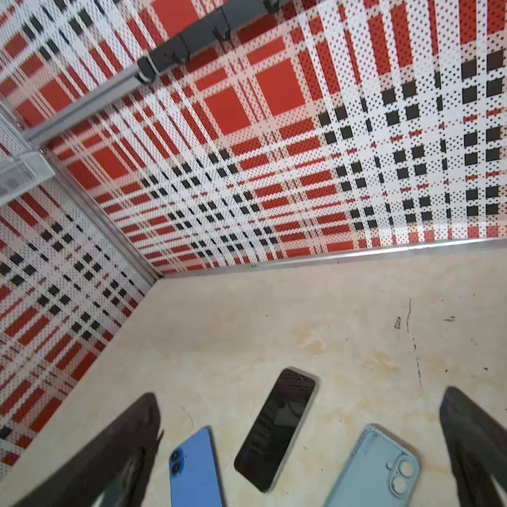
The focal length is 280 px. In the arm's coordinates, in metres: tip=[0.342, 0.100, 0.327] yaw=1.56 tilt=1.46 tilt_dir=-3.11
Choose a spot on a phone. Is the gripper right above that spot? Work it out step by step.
Phone: pixel (261, 456)
Going straight down, the gripper lands: below the picture
Offset right in the picture ≈ -0.172 m
Offset up in the picture ≈ 0.128 m
Picture right, in the arm's axes = (cos(yaw), sin(yaw)) = (cos(1.56), sin(1.56)) = (0.011, 1.000)
Picture up, in the arm's axes = (-sin(yaw), cos(yaw)) = (-1.000, 0.011)
Move = offset right * picture right + offset up * picture up = -0.172 * (0.011, 1.000) + 0.128 * (-1.000, 0.011) = (-0.130, -0.171) m
Goal = tip + move = (0.342, 0.100) + (-0.130, -0.171) = (0.212, -0.071) m
Distance to move = sqrt((-0.130)^2 + (-0.171)^2) = 0.215 m
Lined up (within 0.02 m)? 0.215 >= 0.02, so no
